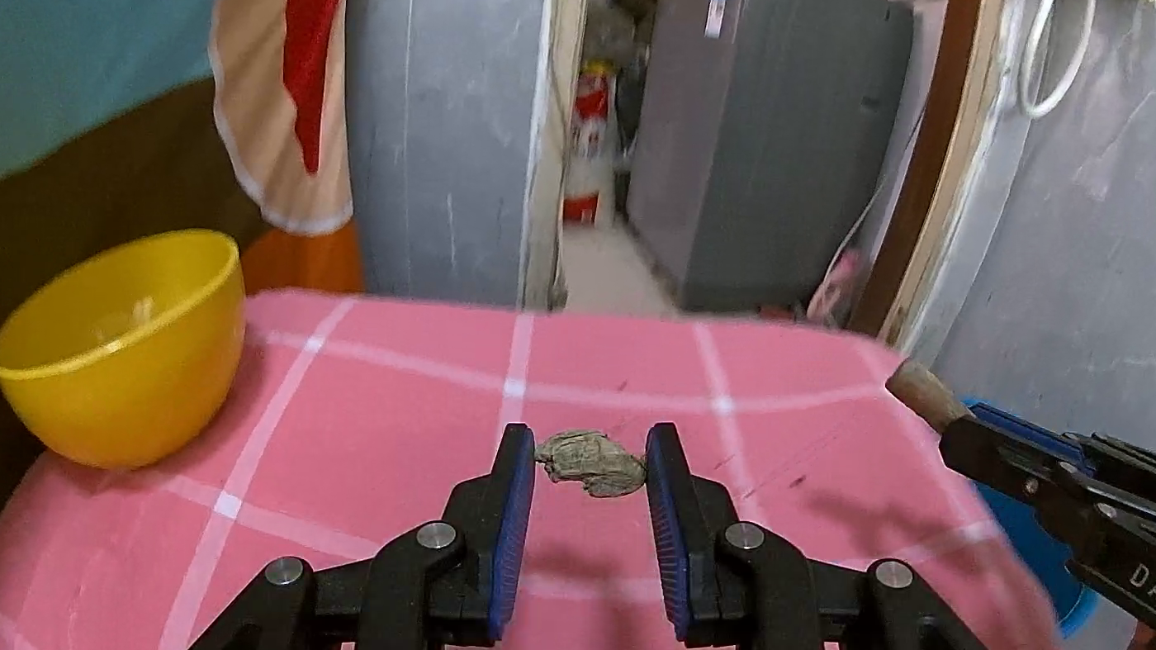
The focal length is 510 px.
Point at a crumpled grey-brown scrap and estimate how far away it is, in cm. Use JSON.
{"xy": [592, 464], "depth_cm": 11.6}
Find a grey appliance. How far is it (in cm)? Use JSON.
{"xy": [764, 134], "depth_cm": 97.6}
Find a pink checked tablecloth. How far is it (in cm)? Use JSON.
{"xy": [384, 415], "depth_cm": 20.8}
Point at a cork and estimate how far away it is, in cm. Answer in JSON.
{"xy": [922, 396], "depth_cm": 13.7}
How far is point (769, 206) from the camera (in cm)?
107.3
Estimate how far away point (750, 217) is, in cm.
108.5
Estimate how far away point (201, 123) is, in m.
0.237
